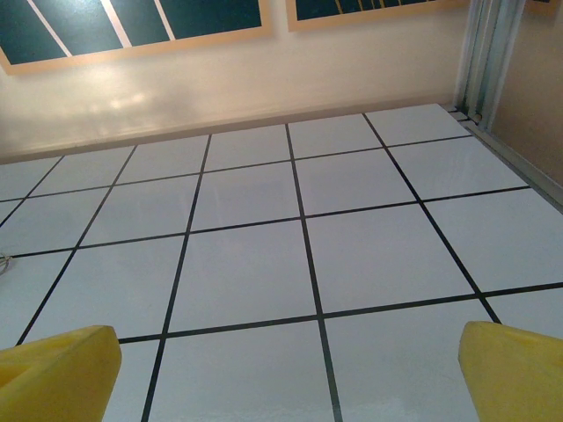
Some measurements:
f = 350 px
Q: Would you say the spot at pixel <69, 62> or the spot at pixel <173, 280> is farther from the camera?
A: the spot at pixel <69, 62>
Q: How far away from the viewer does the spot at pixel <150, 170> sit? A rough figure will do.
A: approximately 40 centimeters
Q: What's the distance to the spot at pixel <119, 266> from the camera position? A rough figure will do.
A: approximately 28 centimeters
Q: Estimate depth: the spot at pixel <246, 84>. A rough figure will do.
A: approximately 45 centimeters
